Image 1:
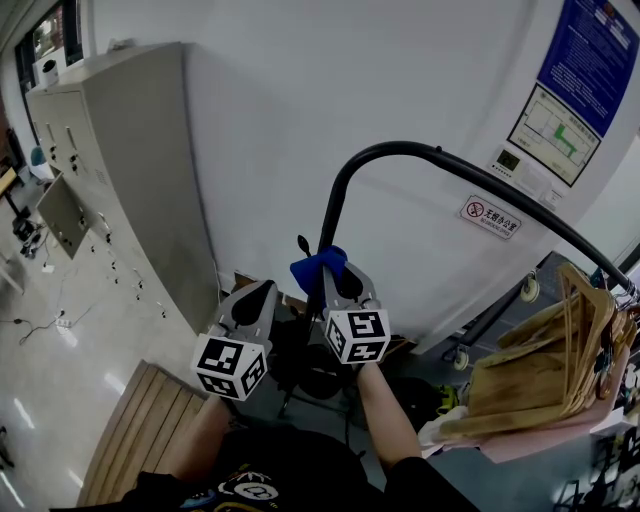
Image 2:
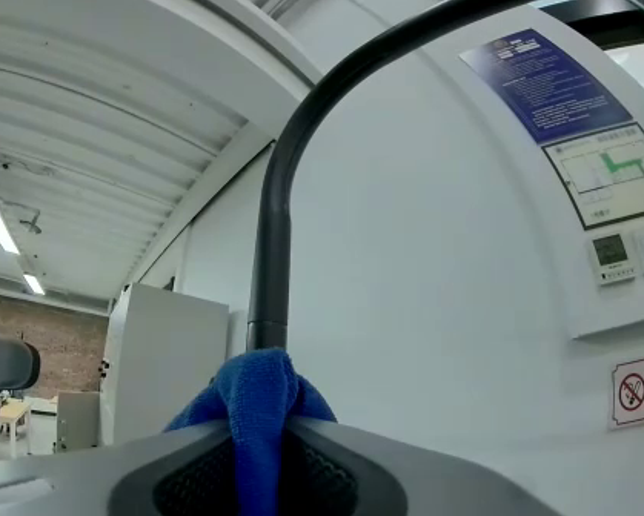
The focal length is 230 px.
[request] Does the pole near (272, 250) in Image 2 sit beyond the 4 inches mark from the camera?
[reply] yes
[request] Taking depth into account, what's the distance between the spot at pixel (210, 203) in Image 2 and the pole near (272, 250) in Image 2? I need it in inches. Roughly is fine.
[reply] Best guess: 66 inches.
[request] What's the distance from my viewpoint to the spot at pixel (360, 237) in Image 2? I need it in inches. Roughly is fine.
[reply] The depth is 27 inches.
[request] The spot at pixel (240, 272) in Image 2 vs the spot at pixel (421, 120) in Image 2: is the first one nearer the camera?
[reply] no
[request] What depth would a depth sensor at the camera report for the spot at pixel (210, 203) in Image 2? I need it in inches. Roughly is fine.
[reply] About 62 inches from the camera.
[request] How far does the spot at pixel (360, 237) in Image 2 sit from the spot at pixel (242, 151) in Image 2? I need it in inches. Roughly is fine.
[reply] Close to 39 inches.
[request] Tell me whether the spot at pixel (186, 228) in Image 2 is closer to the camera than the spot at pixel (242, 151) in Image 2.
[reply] no
